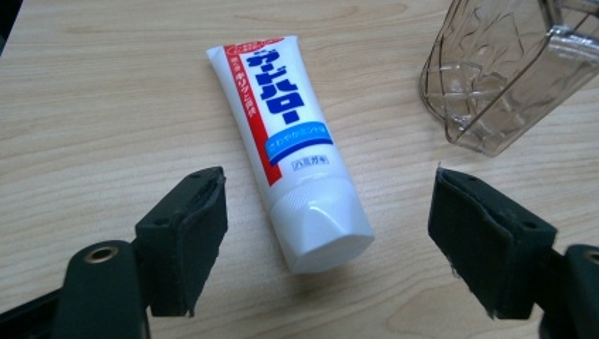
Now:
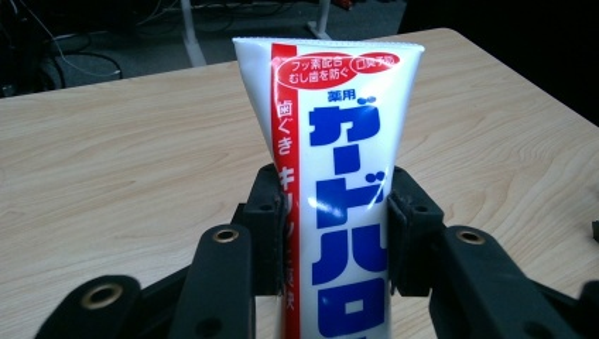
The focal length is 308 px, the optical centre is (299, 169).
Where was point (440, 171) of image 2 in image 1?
out of view
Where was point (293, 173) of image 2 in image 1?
moved
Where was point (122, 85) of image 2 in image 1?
out of view
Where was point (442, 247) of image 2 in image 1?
on the gripper
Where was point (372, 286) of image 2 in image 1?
moved
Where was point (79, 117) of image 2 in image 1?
out of view
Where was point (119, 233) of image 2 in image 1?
[239, 13]
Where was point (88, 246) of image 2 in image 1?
[206, 18]
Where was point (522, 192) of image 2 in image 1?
out of view
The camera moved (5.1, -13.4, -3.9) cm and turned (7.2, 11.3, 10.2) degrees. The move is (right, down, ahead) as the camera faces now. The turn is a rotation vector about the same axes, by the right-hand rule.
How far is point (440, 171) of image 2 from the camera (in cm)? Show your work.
Match in image 1: out of view, so can't triangulate
Estimated depth ≈ 36.3 cm
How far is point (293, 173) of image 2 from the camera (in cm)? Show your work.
Match in image 1: it moved, so can't triangulate
Estimated depth ≈ 8.4 cm
